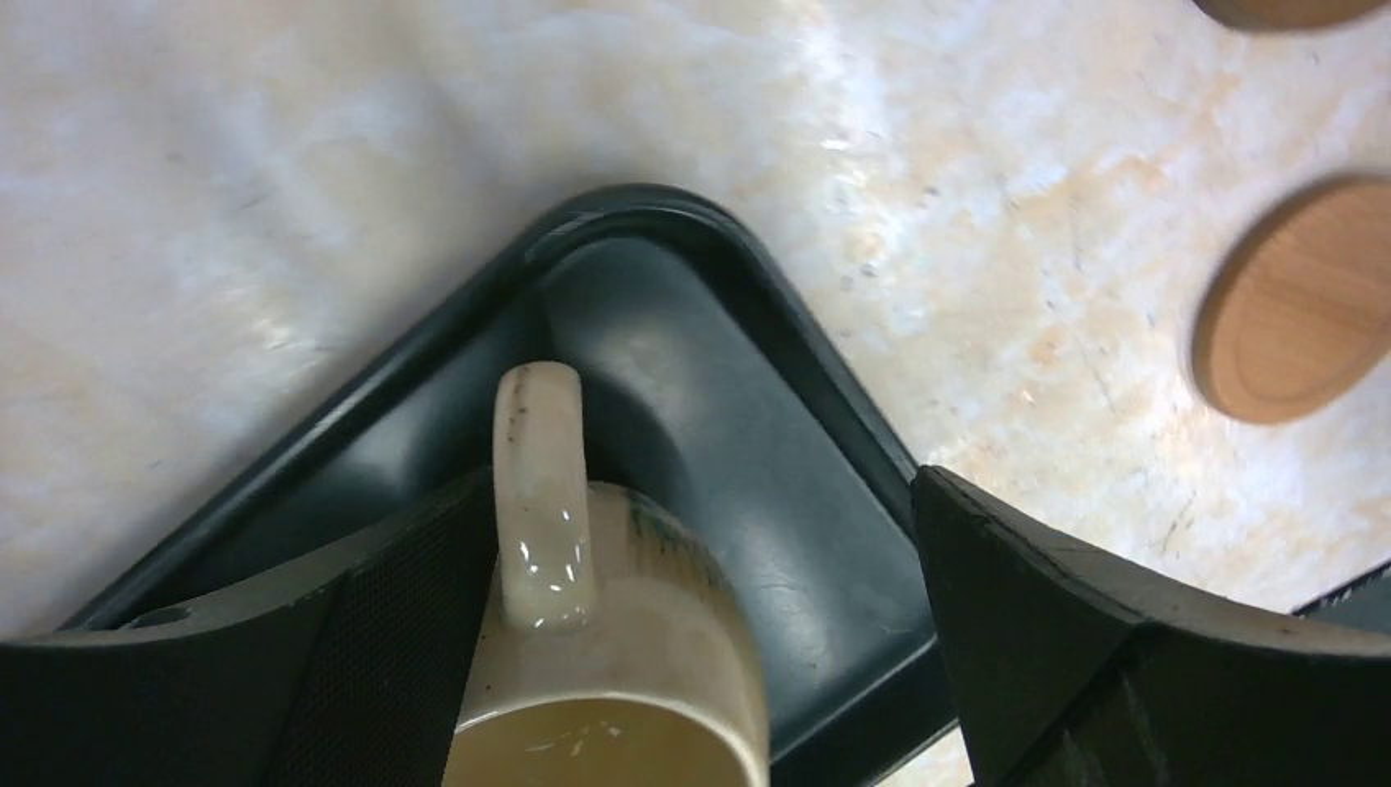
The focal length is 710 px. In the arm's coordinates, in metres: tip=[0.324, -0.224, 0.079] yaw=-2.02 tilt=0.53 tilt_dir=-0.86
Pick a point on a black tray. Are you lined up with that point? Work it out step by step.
Black tray: at (635, 291)
Where the gripper would land: (658, 382)
Gap right in the image: about -0.006 m
Gap up in the image: about 0.028 m
Image right, in the arm's axes = (cos(yaw), sin(yaw)) = (cos(-2.02), sin(-2.02)) = (-0.434, -0.901)
Image up, in the arm's axes = (-sin(yaw), cos(yaw)) = (0.901, -0.434)
Move = gap right * image right + gap up * image up = -0.006 * (-0.434, -0.901) + 0.028 * (0.901, -0.434) = (0.028, -0.007) m
Goal = tip + move = (0.324, -0.224) + (0.028, -0.007) = (0.352, -0.231) m
Distance to move = sqrt(0.028^2 + (-0.007)^2) = 0.029 m
Lined up (within 0.02 m)? 0.029 >= 0.02, so no
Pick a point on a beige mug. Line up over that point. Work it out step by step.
Beige mug: at (615, 700)
Where the gripper would land: (658, 382)
Gap right in the image: about -0.024 m
Gap up in the image: about -0.026 m
Image right, in the arm's axes = (cos(yaw), sin(yaw)) = (cos(-2.02), sin(-2.02)) = (-0.434, -0.901)
Image up, in the arm's axes = (-sin(yaw), cos(yaw)) = (0.901, -0.434)
Move = gap right * image right + gap up * image up = -0.024 * (-0.434, -0.901) + (-0.026) * (0.901, -0.434) = (-0.013, 0.033) m
Goal = tip + move = (0.324, -0.224) + (-0.013, 0.033) = (0.311, -0.191) m
Distance to move = sqrt((-0.013)^2 + 0.033^2) = 0.035 m
Already lined up (within 0.02 m)? 0.035 >= 0.02, so no
